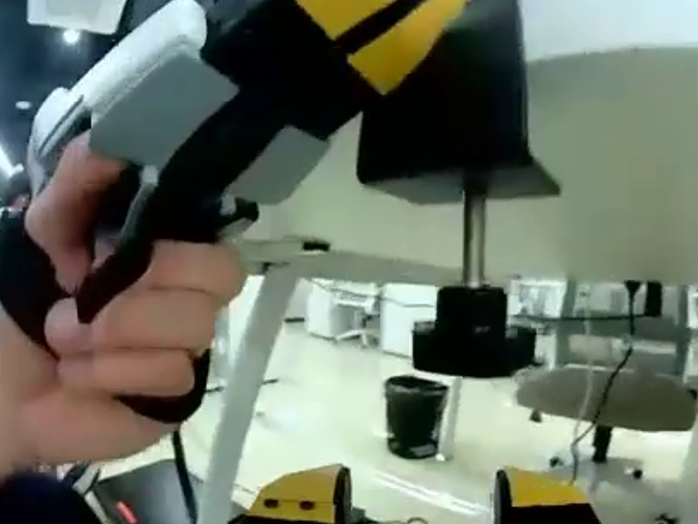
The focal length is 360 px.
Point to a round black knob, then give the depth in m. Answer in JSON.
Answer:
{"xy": [468, 344], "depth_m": 0.088}

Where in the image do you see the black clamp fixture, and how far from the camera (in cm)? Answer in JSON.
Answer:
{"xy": [451, 107], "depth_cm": 8.0}

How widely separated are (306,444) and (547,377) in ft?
3.62

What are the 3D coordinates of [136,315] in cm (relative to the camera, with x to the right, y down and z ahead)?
(-6.5, 1.4, 9.6)

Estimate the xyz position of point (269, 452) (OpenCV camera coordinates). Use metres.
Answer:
(-0.380, 0.802, 1.396)

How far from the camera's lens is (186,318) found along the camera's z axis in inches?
4.14

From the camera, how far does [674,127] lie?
0.07 m

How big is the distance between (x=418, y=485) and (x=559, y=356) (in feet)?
2.31

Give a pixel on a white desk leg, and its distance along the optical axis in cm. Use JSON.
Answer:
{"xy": [251, 380], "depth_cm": 57.7}

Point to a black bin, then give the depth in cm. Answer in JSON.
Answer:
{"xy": [415, 414], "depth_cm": 130.8}

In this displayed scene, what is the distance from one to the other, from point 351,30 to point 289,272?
0.52 meters

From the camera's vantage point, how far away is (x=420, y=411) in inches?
51.33

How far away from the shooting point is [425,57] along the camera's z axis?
0.09m

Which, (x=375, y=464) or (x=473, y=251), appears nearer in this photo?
(x=473, y=251)

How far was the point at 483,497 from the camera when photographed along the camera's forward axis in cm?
95.3

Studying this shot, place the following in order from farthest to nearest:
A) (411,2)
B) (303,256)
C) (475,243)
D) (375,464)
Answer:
(375,464), (303,256), (475,243), (411,2)

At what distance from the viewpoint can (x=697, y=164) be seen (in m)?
0.08

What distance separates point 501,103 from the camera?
7.1cm

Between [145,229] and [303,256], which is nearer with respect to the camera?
[145,229]

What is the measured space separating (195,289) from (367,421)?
1.86 meters

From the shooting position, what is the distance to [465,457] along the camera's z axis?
1.27 m
